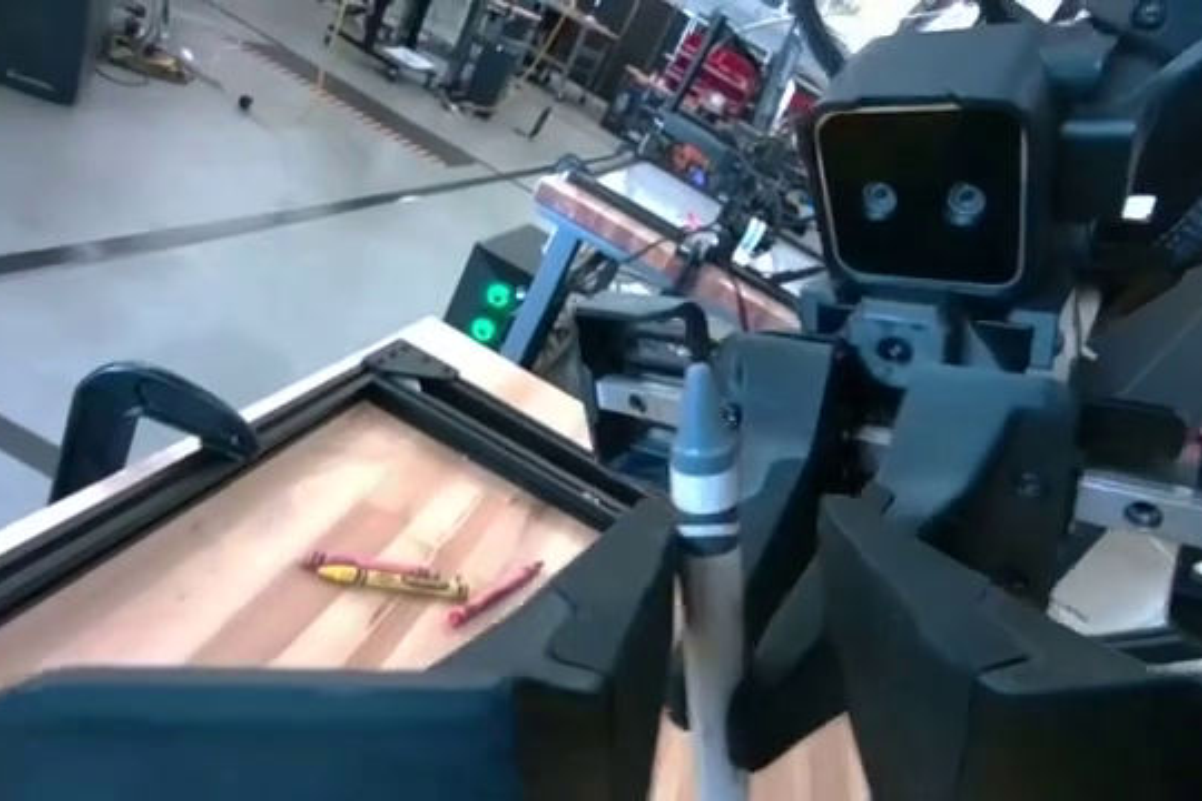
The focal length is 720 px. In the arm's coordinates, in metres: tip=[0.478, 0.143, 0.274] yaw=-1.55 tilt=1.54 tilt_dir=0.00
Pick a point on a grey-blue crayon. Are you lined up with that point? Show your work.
Grey-blue crayon: at (706, 441)
Spot straight below the gripper: below the picture
Offset right in the picture ≈ -0.016 m
Offset up in the picture ≈ -0.013 m, ignoring height (the point only appears above the landing spot because of the viewpoint)
Picture right, in the arm's axes = (cos(yaw), sin(yaw)) = (cos(-1.55), sin(-1.55)) = (0.021, -1.000)
Picture up, in the arm's axes = (-sin(yaw), cos(yaw)) = (1.000, 0.021)
Move = offset right * picture right + offset up * picture up = -0.016 * (0.021, -1.000) + (-0.013) * (1.000, 0.021) = (-0.013, 0.016) m
Target = tip + move = (0.478, 0.143) + (-0.013, 0.016) = (0.465, 0.159) m
Distance to move = sqrt((-0.013)^2 + 0.016^2) = 0.021 m
Lined up (within 0.02 m)? 0.021 >= 0.02, so no
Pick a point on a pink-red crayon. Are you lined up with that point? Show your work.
Pink-red crayon: at (314, 559)
Spot straight below the gripper: below the picture
Offset right in the picture ≈ -0.122 m
Offset up in the picture ≈ 0.260 m
Picture right, in the arm's axes = (cos(yaw), sin(yaw)) = (cos(-1.55), sin(-1.55)) = (0.021, -1.000)
Picture up, in the arm's axes = (-sin(yaw), cos(yaw)) = (1.000, 0.021)
Move = offset right * picture right + offset up * picture up = -0.122 * (0.021, -1.000) + 0.260 * (1.000, 0.021) = (0.257, 0.127) m
Target = tip + move = (0.478, 0.143) + (0.257, 0.127) = (0.735, 0.270) m
Distance to move = sqrt(0.257^2 + 0.127^2) = 0.287 m
Lined up (within 0.02 m)? 0.287 >= 0.02, so no
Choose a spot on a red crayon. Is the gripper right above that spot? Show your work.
Red crayon: at (464, 615)
Spot straight below the gripper: below the picture
Offset right in the picture ≈ -0.029 m
Offset up in the picture ≈ 0.266 m
Picture right, in the arm's axes = (cos(yaw), sin(yaw)) = (cos(-1.55), sin(-1.55)) = (0.021, -1.000)
Picture up, in the arm's axes = (-sin(yaw), cos(yaw)) = (1.000, 0.021)
Move = offset right * picture right + offset up * picture up = -0.029 * (0.021, -1.000) + 0.266 * (1.000, 0.021) = (0.265, 0.035) m
Target = tip + move = (0.478, 0.143) + (0.265, 0.035) = (0.743, 0.178) m
Distance to move = sqrt(0.265^2 + 0.035^2) = 0.267 m
Lined up (within 0.02 m)? 0.267 >= 0.02, so no
